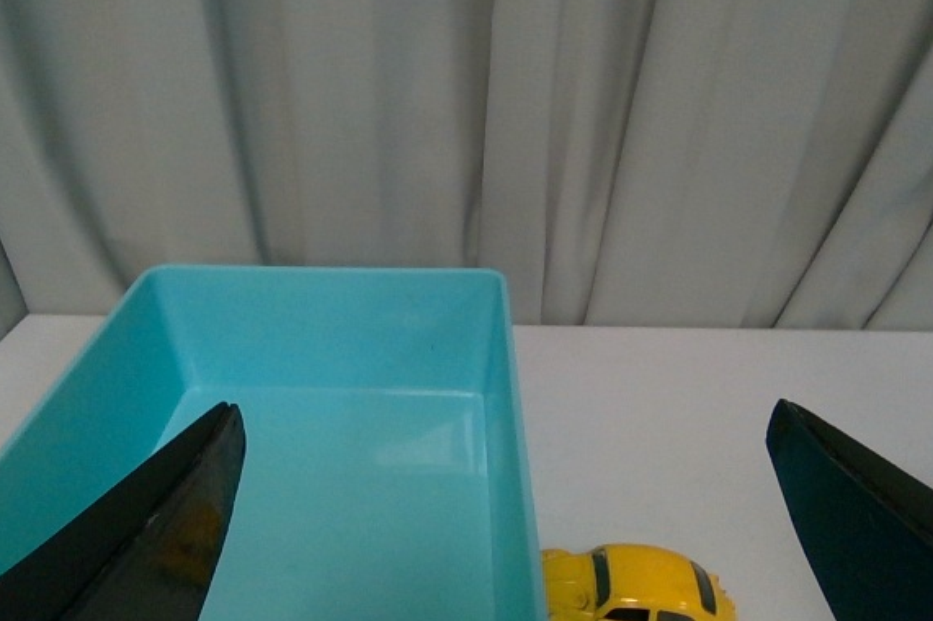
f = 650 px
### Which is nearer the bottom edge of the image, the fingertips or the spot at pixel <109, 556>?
The spot at pixel <109, 556> is nearer the bottom of the image than the fingertips.

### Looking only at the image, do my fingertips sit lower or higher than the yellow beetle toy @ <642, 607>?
The fingertips are higher in the image.

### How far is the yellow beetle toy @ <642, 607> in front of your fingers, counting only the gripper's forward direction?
104 mm in the pointing direction.

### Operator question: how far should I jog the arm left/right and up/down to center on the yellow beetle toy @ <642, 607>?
That's 86 mm right and 214 mm down.

